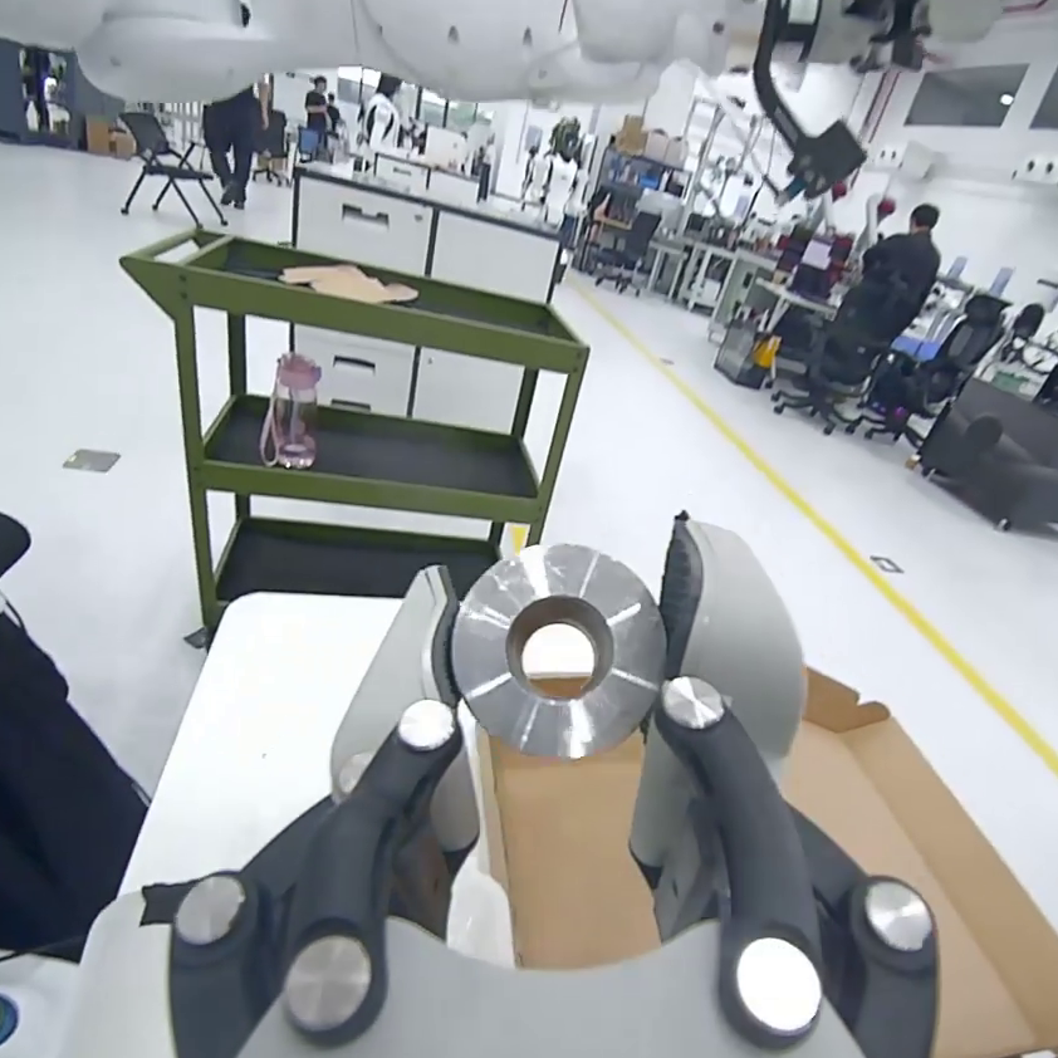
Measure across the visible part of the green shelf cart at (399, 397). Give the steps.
Actual size ~ 67.8 cm
Edges: (183, 433), (584, 368)
Size in the image = sqrt((584 - 183)**2 + (433 - 368)**2) = 406 px
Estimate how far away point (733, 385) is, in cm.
408.3
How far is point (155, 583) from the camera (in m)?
1.401
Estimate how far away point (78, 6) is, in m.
0.279
